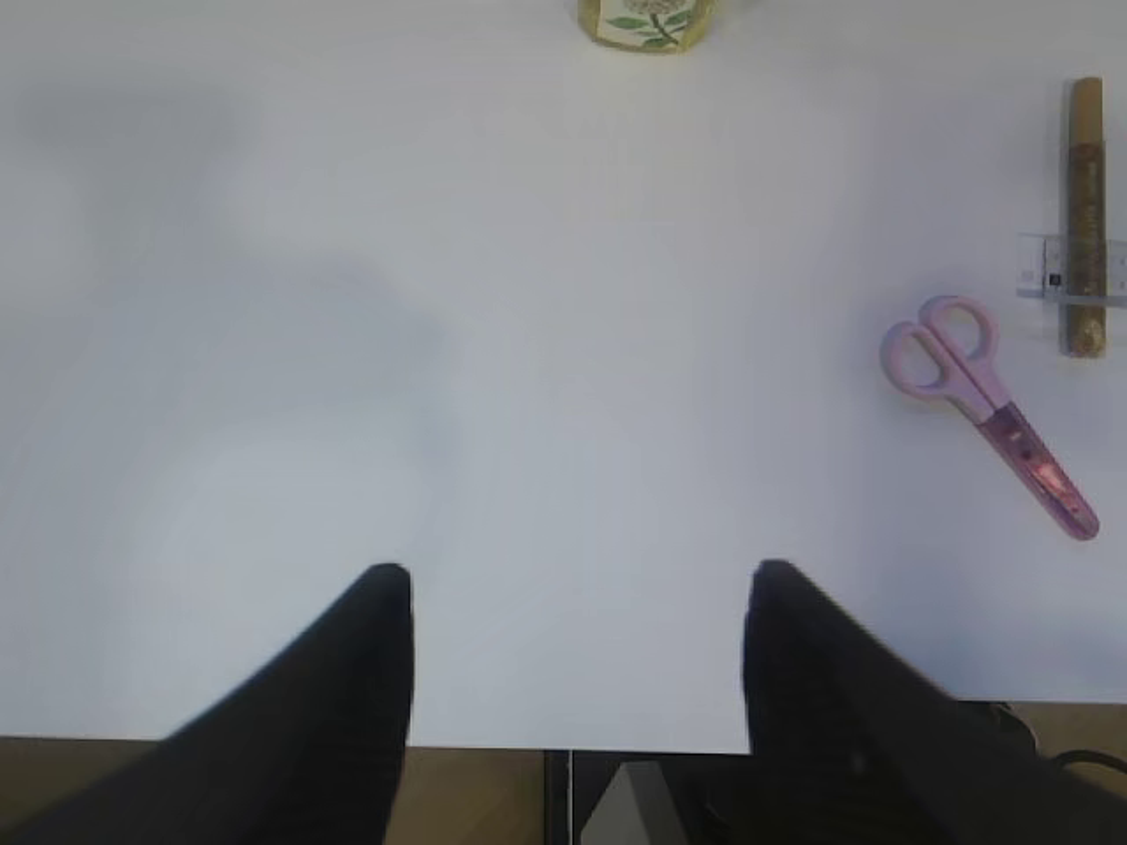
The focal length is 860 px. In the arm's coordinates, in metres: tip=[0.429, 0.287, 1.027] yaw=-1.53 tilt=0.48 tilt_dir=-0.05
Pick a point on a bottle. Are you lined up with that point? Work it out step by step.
Bottle: pixel (631, 25)
Going straight down, the gripper lands at: (541, 533)
Error right in the image ≈ 0.037 m
Error up in the image ≈ 0.221 m
Image right, in the arm's axes = (cos(yaw), sin(yaw)) = (cos(-1.53), sin(-1.53)) = (0.041, -0.999)
Image up, in the arm's axes = (-sin(yaw), cos(yaw)) = (0.999, 0.041)
Move = error right × image right + error up × image up = 0.037 × (0.041, -0.999) + 0.221 × (0.999, 0.041) = (0.222, -0.028) m
Target = tip + move = (0.429, 0.287) + (0.222, -0.028) = (0.651, 0.259) m
Distance to move = √(0.222² + (-0.028)²) = 0.224 m
Lined up (within 0.02 m)? 0.224 ≥ 0.02, so no
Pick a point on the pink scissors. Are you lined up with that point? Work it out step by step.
Pink scissors: pixel (969, 382)
Going straight down, the gripper lands at: (541, 533)
Error right in the image ≈ 0.192 m
Error up in the image ≈ 0.069 m
Image right, in the arm's axes = (cos(yaw), sin(yaw)) = (cos(-1.53), sin(-1.53)) = (0.041, -0.999)
Image up, in the arm's axes = (-sin(yaw), cos(yaw)) = (0.999, 0.041)
Move = error right × image right + error up × image up = 0.192 × (0.041, -0.999) + 0.069 × (0.999, 0.041) = (0.077, -0.189) m
Target = tip + move = (0.429, 0.287) + (0.077, -0.189) = (0.506, 0.098) m
Distance to move = √(0.077² + (-0.189)²) = 0.204 m
Lined up (within 0.02 m)? 0.204 ≥ 0.02, so no
